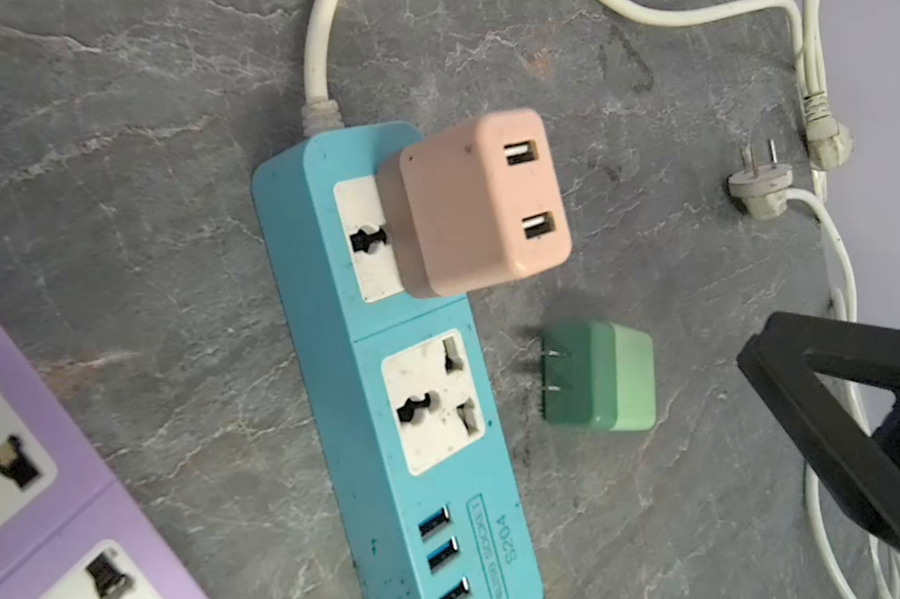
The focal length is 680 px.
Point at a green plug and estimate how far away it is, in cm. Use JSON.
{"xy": [597, 358], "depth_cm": 26.7}
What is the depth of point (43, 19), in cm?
17.8
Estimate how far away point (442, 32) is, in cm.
27.1
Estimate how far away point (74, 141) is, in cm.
18.0
